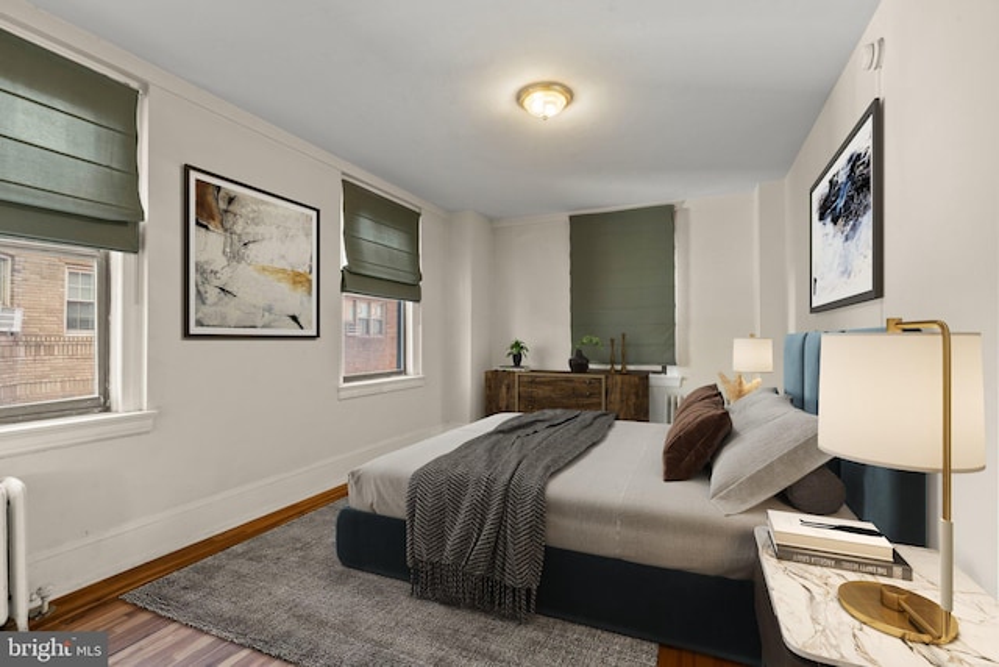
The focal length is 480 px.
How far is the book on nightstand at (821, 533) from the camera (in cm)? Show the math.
Edge pixels: (768, 527), (891, 543)
Physical size ≈ 34.5 cm
Apparent size = √((891 - 768)² + (543 - 527)²) = 124 px
Depth = focal length · physical size / apparent size = 480 · 34.5 / 124 = 133.5 cm
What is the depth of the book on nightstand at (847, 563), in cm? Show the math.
Edge pixels: (772, 545), (911, 566)
Physical size ≈ 37.1 cm
Apparent size = √((911 - 772)² + (566 - 545)²) = 141 px
Depth = focal length · physical size / apparent size = 480 · 37.1 / 141 = 126.3 cm
